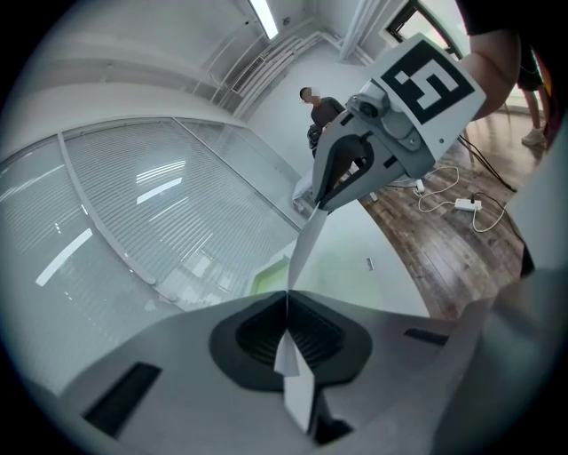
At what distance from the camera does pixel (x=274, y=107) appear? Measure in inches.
I'd say 92.4 in.
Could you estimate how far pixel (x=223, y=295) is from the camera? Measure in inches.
20.2 in.
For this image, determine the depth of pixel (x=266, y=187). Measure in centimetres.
It's about 138.9 cm away.
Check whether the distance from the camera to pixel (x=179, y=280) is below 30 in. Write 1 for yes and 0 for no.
1
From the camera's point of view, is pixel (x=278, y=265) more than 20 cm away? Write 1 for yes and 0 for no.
1
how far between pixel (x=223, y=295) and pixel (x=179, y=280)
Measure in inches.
It's about 7.6 in.
